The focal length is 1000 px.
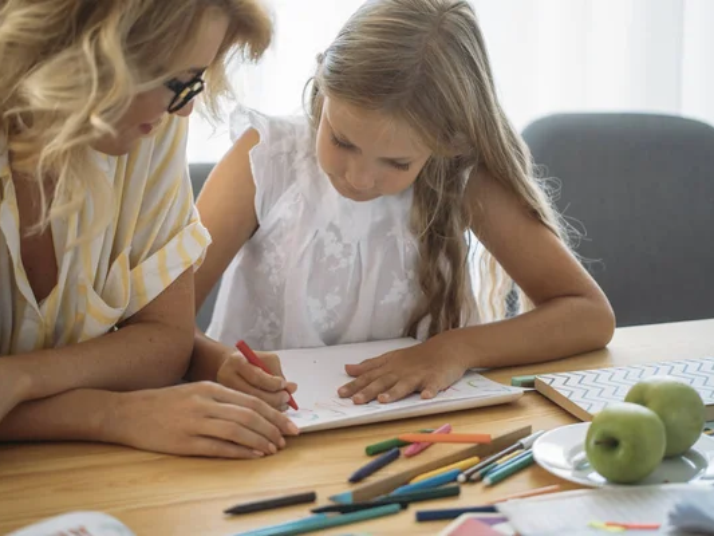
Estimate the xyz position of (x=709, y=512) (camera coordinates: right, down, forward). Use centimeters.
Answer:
(28, 20, 80)

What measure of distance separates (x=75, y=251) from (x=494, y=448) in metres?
0.53

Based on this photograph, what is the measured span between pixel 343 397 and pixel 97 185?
1.22ft

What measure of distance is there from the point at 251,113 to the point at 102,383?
0.64 m

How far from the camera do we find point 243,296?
5.42 ft

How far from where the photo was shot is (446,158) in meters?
1.50

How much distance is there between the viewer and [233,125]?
163 cm

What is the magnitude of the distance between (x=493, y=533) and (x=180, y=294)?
568mm

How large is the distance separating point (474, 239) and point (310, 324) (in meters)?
0.33

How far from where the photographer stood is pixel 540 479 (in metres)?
0.95

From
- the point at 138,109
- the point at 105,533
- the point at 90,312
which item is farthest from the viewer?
the point at 90,312

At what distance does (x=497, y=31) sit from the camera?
8.15 ft

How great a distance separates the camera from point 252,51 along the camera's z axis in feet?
3.70

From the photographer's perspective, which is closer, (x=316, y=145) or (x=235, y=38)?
(x=235, y=38)

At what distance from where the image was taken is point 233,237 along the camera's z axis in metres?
1.55

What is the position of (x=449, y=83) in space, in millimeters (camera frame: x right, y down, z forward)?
(125, -250, 1351)

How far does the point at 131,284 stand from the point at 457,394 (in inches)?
16.2

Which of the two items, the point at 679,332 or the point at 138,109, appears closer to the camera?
the point at 138,109

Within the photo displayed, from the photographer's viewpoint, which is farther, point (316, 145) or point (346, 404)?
point (316, 145)

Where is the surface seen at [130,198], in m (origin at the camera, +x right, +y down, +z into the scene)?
(-0.27, -0.08, 1.20)

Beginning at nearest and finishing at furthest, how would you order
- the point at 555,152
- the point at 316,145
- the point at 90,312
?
1. the point at 90,312
2. the point at 316,145
3. the point at 555,152

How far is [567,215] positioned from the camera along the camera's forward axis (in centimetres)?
201

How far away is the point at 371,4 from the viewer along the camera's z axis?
1.37 m
